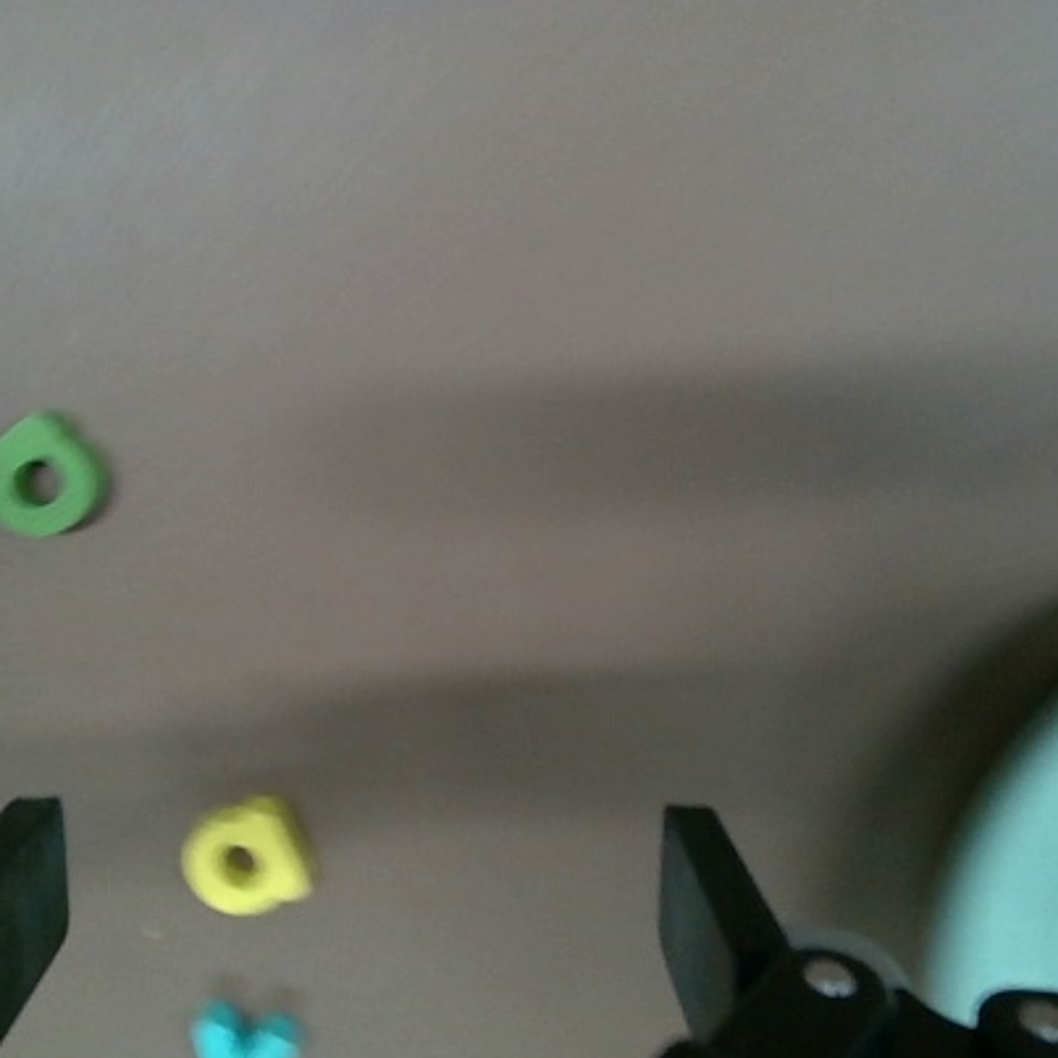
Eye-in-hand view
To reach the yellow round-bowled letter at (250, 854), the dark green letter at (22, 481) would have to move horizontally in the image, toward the right.
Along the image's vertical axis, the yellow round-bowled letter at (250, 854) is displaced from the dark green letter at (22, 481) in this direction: down.
